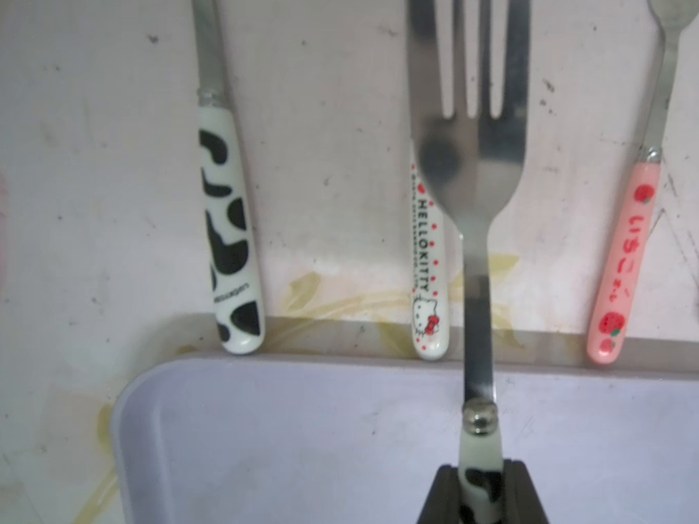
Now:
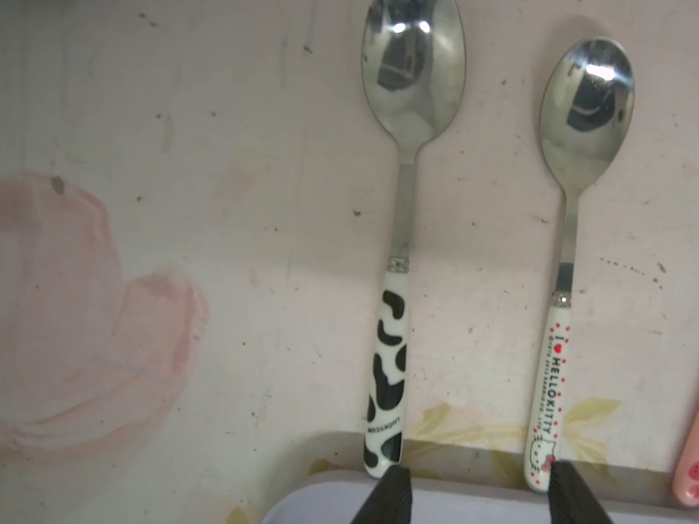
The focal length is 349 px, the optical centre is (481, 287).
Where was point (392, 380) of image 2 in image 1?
[228, 239]
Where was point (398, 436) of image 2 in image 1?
[251, 306]
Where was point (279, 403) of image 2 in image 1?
[121, 285]
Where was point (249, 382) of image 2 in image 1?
[79, 263]
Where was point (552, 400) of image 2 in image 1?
[425, 252]
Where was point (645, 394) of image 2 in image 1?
[546, 245]
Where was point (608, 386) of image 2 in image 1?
[502, 239]
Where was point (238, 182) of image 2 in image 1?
out of view
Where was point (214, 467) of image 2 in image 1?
[67, 363]
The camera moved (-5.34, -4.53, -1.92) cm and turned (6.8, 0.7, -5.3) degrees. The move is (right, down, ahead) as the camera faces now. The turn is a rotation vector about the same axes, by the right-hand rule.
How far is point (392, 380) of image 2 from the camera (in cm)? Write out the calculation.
Match in image 1: (228, 239)
Lens distortion: small
Without the rotation = (228, 239) rotated by (-6.8, -0.7, 5.3) degrees = (228, 257)
Parallax in x = 228 − 392 = -164 px
Pixels from centre = 228 − 481 = -253 px
Depth = (focal length × move right − pixels from centre × move ahead) / parallax = (349 × (-5.34) − (-253) × (-1.92)) / (-164) = (-1863.66 − 485.76) / (-164) = -2349.42 / (-164) = 14.3 cm
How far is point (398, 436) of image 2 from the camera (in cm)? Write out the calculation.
Match in image 1: (251, 306)
Lens distortion: small, but non-square pixels can throw off triangulation
Depth by eye ≈ 14.7 cm
